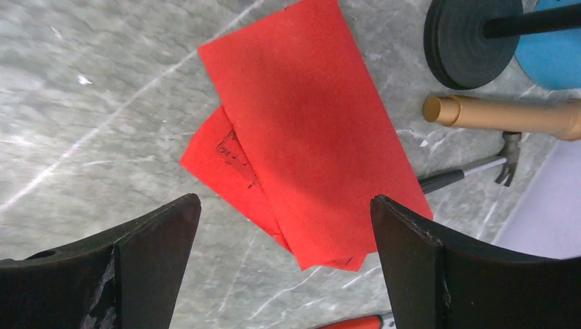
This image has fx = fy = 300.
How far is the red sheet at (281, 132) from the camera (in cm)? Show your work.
Real size ≈ 23.5 cm
Endpoints: (236, 31), (342, 268)
Size in the image = √((342 - 236)² + (268 - 31)²) = 260 px
Depth = focal length · real size / size in the image = 300 · 23.5 / 260 = 27.1 cm
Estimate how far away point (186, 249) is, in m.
0.13
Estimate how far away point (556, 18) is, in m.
0.22
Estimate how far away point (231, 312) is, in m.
0.29
